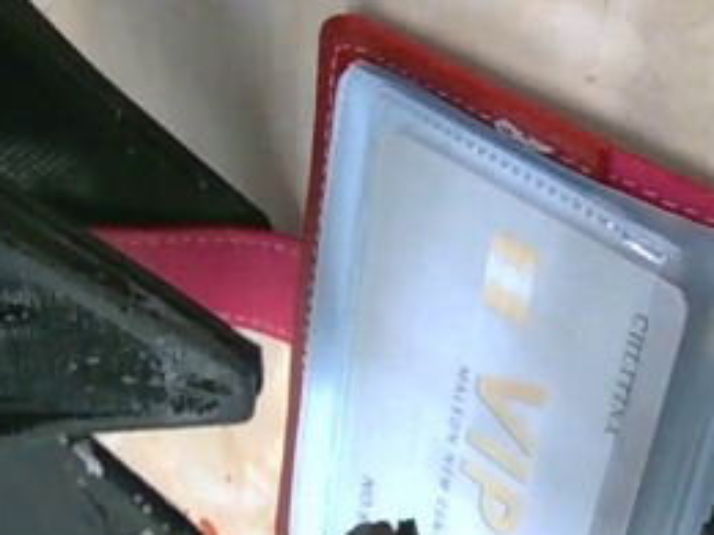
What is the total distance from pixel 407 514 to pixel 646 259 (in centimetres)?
6.8

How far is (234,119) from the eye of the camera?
0.723ft

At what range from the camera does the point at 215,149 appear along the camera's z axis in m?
0.23

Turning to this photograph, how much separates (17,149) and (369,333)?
0.204ft

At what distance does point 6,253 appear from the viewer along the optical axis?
0.546 ft

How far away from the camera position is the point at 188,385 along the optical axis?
18.5cm

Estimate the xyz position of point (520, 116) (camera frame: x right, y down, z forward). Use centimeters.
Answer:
(2.3, -2.0, 16.3)

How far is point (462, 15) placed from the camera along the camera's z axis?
0.17 m

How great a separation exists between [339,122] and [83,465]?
0.496ft

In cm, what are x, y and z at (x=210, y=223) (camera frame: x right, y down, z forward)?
(-2.3, -0.7, 20.8)

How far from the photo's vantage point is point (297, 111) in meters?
0.20

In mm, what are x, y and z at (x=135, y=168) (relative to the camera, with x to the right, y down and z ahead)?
(-34, -15, 202)

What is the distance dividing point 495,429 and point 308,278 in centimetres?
4.9

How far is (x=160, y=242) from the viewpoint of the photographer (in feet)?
0.69

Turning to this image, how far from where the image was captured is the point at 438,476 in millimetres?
184

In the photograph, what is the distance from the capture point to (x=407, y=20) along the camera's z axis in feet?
0.59

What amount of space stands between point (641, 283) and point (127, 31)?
132 millimetres
